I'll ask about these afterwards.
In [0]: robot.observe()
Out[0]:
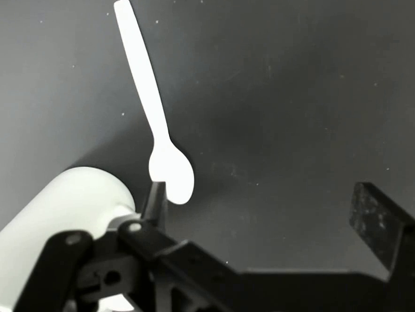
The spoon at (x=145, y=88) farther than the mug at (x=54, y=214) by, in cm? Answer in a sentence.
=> That's about 3.2 cm.
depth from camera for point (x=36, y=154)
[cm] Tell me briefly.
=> Somewhere near 25.3 cm.
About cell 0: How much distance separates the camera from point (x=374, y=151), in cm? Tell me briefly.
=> Somewhere near 24.2 cm.
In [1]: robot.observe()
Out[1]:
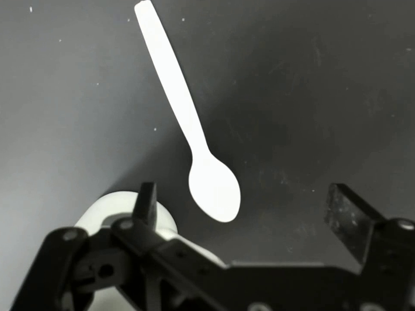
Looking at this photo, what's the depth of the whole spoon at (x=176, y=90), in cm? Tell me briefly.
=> 18.7 cm, roughly.
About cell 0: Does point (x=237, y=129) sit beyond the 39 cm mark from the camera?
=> No.
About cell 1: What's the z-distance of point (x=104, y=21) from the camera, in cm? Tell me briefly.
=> Close to 17.3 cm.
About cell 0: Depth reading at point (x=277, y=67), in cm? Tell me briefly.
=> About 21.8 cm.
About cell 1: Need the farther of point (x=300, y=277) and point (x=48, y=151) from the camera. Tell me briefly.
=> Probably point (x=48, y=151).
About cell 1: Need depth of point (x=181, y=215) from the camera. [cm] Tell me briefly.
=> Close to 22.4 cm.
